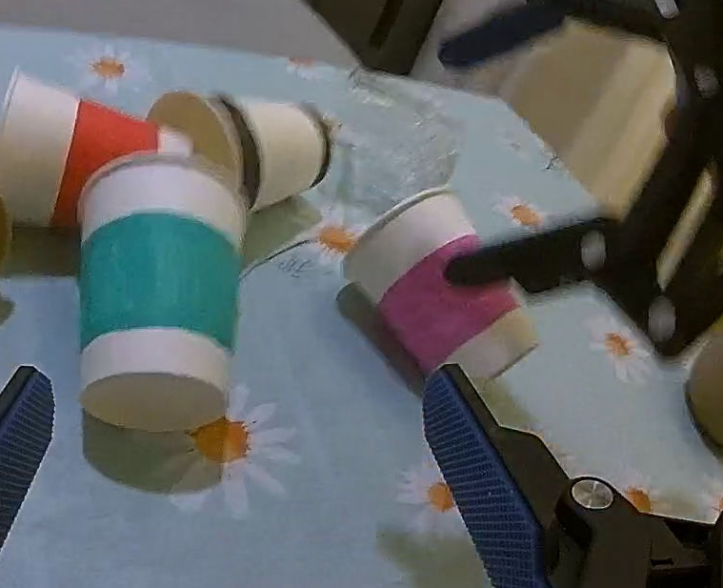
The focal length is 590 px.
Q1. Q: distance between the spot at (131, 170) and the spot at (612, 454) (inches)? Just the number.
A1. 11.9

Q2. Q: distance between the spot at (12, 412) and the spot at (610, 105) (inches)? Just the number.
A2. 43.3

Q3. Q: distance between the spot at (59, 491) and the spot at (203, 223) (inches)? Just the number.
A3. 4.4

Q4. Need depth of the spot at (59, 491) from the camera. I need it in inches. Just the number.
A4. 7.1

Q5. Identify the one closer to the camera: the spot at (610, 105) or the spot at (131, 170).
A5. spot at (131, 170)

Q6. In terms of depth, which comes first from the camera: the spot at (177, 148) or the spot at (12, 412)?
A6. spot at (12, 412)

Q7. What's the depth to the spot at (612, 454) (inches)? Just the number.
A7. 12.7

